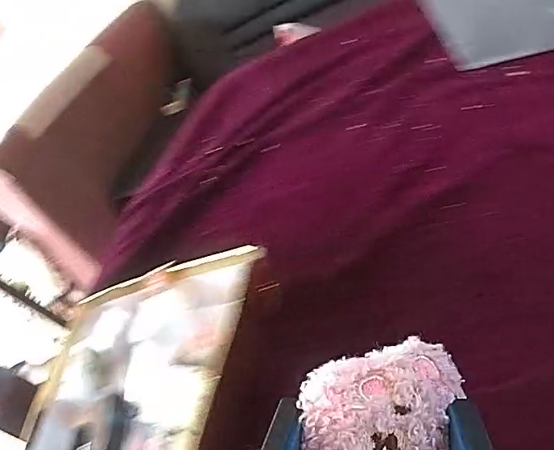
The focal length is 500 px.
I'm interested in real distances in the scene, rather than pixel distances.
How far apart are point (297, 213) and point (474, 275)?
0.171m

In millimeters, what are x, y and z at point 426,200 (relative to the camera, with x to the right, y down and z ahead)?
(96, -17, 315)

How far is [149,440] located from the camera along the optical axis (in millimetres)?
276

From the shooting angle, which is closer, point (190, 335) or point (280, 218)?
point (190, 335)

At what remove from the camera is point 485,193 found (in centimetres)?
28.9

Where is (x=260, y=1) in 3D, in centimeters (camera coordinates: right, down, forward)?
(-7.7, -70.3, 146.0)

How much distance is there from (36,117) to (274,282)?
1.279 metres

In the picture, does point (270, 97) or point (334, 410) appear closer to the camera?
point (334, 410)

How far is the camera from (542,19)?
1.052ft

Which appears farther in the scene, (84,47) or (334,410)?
(84,47)

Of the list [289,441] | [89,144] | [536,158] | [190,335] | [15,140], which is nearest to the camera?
[289,441]

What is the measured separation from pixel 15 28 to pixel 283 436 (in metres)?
2.569

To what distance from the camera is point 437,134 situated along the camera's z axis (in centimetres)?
35.7

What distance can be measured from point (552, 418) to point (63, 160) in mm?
1460

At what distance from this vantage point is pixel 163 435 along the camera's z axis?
27.1 centimetres

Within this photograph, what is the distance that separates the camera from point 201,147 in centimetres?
62.5

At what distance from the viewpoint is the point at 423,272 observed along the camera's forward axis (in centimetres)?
27.8

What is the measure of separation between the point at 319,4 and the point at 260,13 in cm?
20.4

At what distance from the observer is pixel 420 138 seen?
36.7 centimetres

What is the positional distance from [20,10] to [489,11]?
232.2 cm

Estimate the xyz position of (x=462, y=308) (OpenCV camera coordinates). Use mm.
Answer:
(96, 43, 245)

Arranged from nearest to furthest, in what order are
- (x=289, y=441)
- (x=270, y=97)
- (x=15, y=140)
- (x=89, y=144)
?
(x=289, y=441), (x=270, y=97), (x=15, y=140), (x=89, y=144)

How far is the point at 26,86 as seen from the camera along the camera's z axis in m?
2.333
